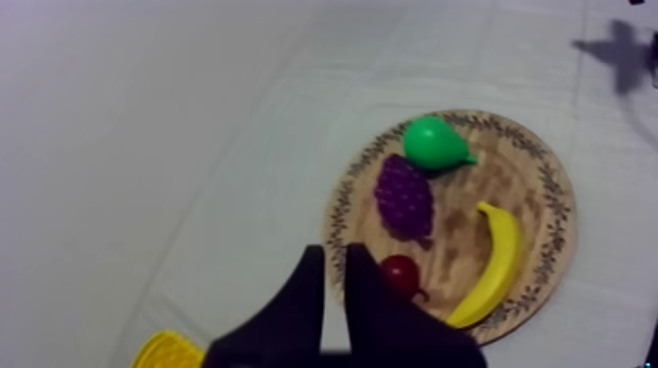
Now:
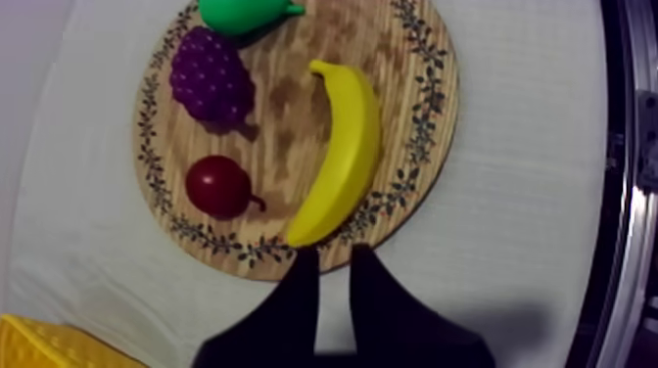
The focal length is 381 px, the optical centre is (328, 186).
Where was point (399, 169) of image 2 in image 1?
[527, 286]
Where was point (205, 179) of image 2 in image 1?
[394, 270]
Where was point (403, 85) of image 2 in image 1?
[538, 229]
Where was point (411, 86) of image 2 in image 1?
[543, 230]
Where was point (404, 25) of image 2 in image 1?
[544, 186]
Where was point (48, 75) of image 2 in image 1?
[235, 148]
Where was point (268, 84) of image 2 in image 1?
[445, 212]
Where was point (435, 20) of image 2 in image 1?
[566, 185]
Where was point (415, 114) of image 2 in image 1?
[543, 250]
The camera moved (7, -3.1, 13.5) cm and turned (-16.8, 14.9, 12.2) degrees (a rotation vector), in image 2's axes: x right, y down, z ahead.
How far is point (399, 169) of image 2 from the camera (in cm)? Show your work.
Same point in image 1: (527, 286)
Lens distortion: too large to triangulate
Depth by eye ≈ 28.9 cm
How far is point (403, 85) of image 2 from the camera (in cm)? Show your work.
Same point in image 1: (538, 229)
Lens distortion: too large to triangulate
Depth by eye ≈ 30.0 cm
